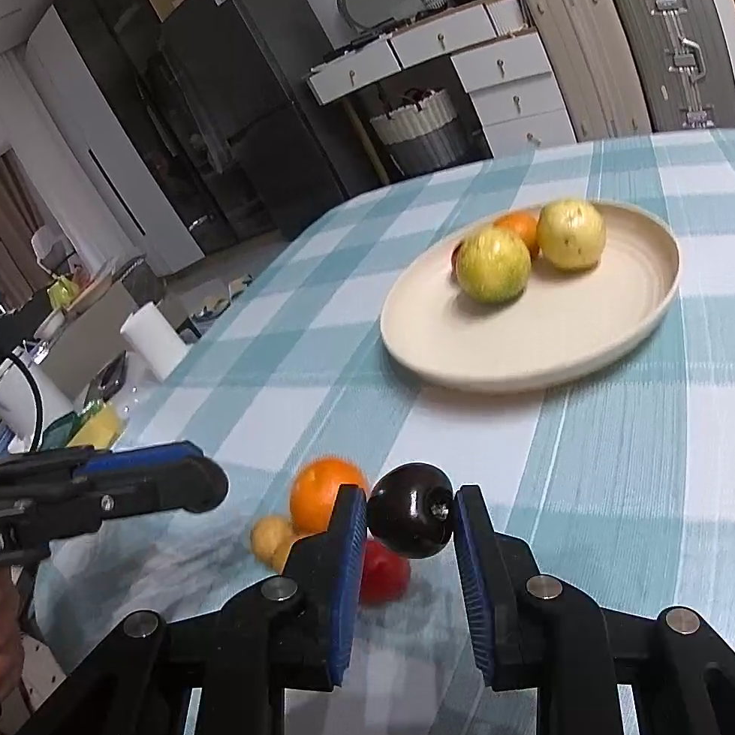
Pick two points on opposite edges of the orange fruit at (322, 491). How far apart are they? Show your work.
Real size ≈ 4.0 cm
Edge pixels: (291, 518), (355, 465)
Apparent size = √((355 - 291)² + (518 - 465)²) = 83 px
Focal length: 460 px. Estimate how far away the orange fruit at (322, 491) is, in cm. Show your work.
Depth = focal length × real size / apparent size = 460 × 4.0 / 83 = 22.2 cm
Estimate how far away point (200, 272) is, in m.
2.786
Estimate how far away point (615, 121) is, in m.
1.317
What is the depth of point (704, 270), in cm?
24.3
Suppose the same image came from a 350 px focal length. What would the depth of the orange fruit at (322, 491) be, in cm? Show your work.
Depth = focal length × real size / apparent size = 350 × 4.0 / 83 = 16.9 cm
